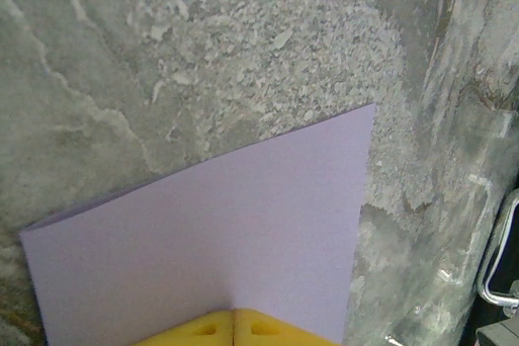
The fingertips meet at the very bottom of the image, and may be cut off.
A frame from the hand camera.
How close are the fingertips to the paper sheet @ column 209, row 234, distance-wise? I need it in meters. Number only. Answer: 0.028
